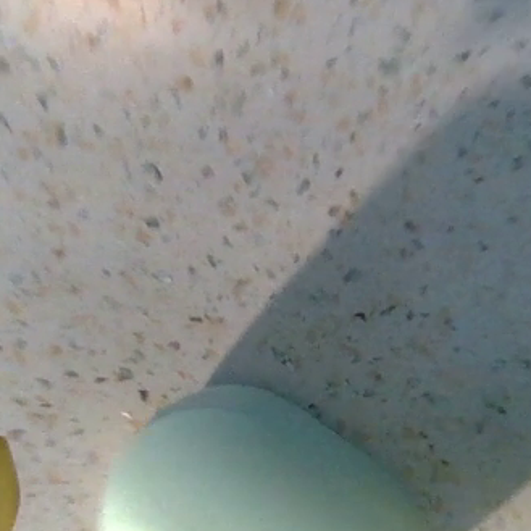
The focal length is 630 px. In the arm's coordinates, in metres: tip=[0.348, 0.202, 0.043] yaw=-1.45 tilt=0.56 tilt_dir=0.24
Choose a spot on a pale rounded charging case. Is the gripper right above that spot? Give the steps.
Pale rounded charging case: pixel (267, 512)
Going straight down, the gripper lands at: (289, 457)
Offset right in the image ~ -0.004 m
Offset up in the image ~ -0.007 m
Image right, in the arm's axes = (cos(yaw), sin(yaw)) = (cos(-1.45), sin(-1.45)) = (0.121, -0.993)
Image up, in the arm's axes = (-sin(yaw), cos(yaw)) = (0.993, 0.121)
Move = offset right * image right + offset up * image up = -0.004 * (0.121, -0.993) + (-0.007) * (0.993, 0.121) = (-0.007, 0.003) m
Goal = tip + move = (0.348, 0.202) + (-0.007, 0.003) = (0.341, 0.205) m
Distance to move = sqrt((-0.007)**2 + 0.003**2) = 0.008 m
Lined up (within 0.02 m)? 0.008 < 0.02, so yes
